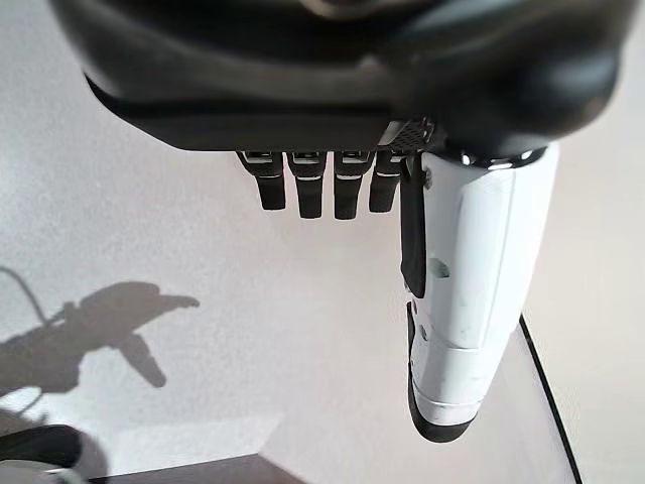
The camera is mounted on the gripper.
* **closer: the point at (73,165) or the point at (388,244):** the point at (73,165)
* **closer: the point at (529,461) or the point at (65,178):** the point at (65,178)
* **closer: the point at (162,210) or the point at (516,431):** the point at (162,210)
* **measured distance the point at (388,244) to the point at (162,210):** 70.7 centimeters
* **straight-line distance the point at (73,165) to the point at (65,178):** 3.0 centimeters
